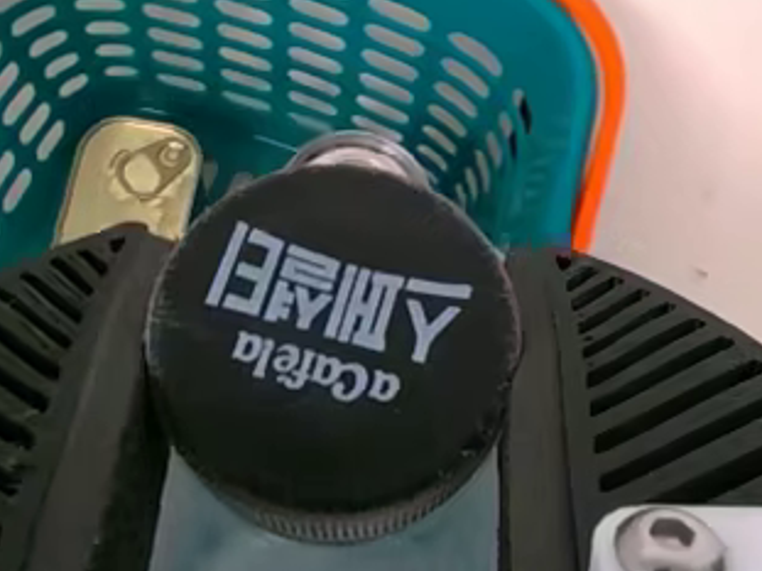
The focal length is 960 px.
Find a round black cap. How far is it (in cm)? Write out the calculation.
Position in the image: (334, 339)
Opposite edges: (282, 531), (377, 173)
Size in pixels = sqrt((377 - 282)^2 + (531 - 173)^2) = 370 px
True size: about 4.0 cm
Distance = focal length * true size / size in pixels = 960 * 4.0 / 370 = 10.4 cm
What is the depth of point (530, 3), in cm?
33.0
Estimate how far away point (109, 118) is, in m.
0.489
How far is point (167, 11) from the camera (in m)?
0.427
